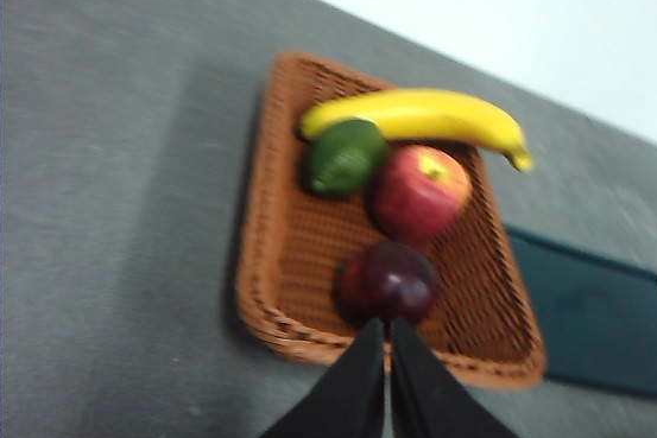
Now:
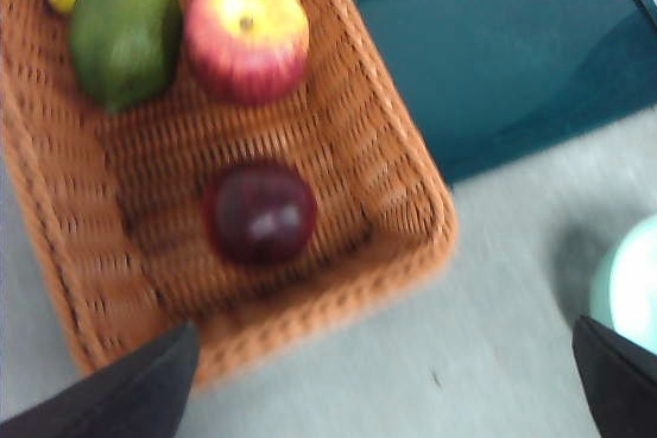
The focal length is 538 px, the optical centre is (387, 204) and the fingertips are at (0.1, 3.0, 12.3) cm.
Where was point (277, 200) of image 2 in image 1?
[418, 270]
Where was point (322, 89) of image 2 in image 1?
[449, 250]
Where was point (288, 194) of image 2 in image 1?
[426, 272]
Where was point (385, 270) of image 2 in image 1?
[480, 363]
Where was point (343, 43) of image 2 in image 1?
[482, 221]
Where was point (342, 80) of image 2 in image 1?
[470, 244]
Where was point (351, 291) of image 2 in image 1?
[451, 360]
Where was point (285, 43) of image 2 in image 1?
[453, 193]
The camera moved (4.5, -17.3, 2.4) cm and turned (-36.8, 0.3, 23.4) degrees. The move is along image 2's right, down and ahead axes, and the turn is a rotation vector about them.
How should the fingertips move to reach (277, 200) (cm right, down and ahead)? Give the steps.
In image 1: (418, 270)
Lens distortion: small
Corrected for the turn = (418, 270) rotated by (36.8, -0.3, -23.4) degrees = (368, -114)
Shift in y = -114 - 200 = -314 px
Pixels from centre = -114 - 204 = -318 px
Depth = (focal length * move down - pixels from centre * move ahead) / shift = (538 * (-17.3) - (-318) * 2.4) / (-314) = (-9307.4 - (-763.2)) / (-314) = -8544.2 / (-314) = 27.2 cm
Right of the camera = (x - centre x) * depth / focal length = (277 - 387) * 27.2 / 538 = -5.6 cm
Down from the camera = (y - centre y) * depth / focal length = (200 - 204) * 27.2 / 538 = -0.2 cm
Offset = (right, down, depth) - fingertips = (-5.6, -0.2, 27.2) - (0.1, 3.0, 12.3) = (-5.7, -3.2, 14.9) cm
Between the fingers? no
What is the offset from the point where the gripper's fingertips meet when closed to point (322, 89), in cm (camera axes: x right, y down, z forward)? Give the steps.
In image 1: (449, 250)
Lens distortion: small
Corrected for the turn = (449, 250) rotated by (36.8, -0.3, -23.4) degrees = (392, -156)
Shift in y = -156 - 89 = -245 px
Pixels from centre = -156 - 204 = -360 px
Depth = (focal length * move down - pixels from centre * move ahead) / shift = (538 * (-17.3) - (-360) * 2.4) / (-245) = (-9307.4 - (-864)) / (-245) = -8443.4 / (-245) = 34.5 cm
Right of the camera = (x - centre x) * depth / focal length = (322 - 387) * 34.5 / 538 = -4.2 cm
Down from the camera = (y - centre y) * depth / focal length = (89 - 204) * 34.5 / 538 = -7.4 cm
Offset = (right, down, depth) - fingertips = (-4.2, -7.4, 34.5) - (0.1, 3.0, 12.3) = (-4.3, -10.4, 22.2) cm
Between the fingers? no
